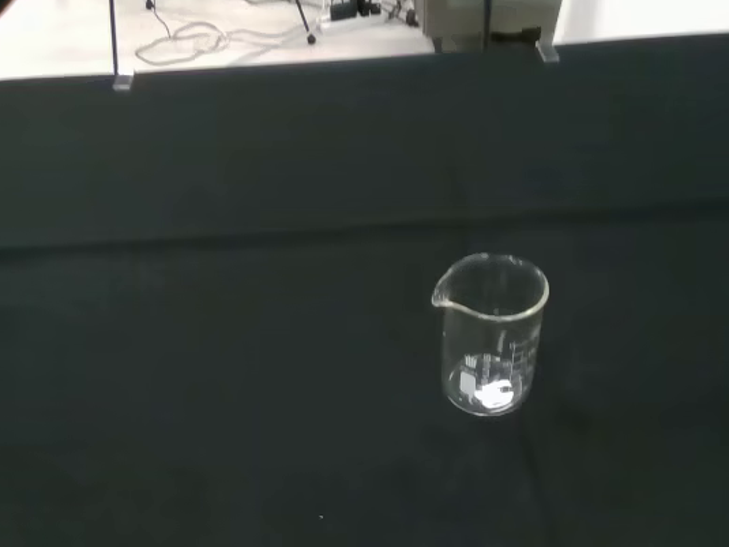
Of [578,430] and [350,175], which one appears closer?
[578,430]

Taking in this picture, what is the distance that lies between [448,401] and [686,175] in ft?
1.244

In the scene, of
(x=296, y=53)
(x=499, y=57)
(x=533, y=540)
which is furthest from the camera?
(x=296, y=53)

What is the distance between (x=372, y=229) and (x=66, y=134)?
0.358 metres

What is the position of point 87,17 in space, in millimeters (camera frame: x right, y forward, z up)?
(-923, 2811, 856)

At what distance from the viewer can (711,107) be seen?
911 millimetres

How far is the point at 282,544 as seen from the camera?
0.512m

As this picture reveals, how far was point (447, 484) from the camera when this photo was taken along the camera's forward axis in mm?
544

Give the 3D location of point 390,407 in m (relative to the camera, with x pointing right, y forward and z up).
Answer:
(0.019, 0.594, -0.096)

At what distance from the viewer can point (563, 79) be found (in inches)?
37.75

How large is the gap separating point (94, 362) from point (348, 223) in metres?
0.256

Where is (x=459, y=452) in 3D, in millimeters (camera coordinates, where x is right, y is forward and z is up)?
(65, 564, -122)

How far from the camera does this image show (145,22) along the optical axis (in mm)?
2798

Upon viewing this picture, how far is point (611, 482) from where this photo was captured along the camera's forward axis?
0.547 meters

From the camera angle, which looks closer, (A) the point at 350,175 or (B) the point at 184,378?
(B) the point at 184,378

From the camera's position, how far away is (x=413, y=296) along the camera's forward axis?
0.683 metres

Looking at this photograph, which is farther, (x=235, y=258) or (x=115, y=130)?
(x=115, y=130)

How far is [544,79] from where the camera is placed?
959 millimetres

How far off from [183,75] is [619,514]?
69.1cm

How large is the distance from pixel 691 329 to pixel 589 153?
252 millimetres

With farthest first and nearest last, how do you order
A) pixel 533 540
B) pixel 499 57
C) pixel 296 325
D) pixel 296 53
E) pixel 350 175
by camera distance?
pixel 296 53
pixel 499 57
pixel 350 175
pixel 296 325
pixel 533 540

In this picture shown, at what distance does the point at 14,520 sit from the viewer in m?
0.525

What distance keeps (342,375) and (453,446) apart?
10.0cm
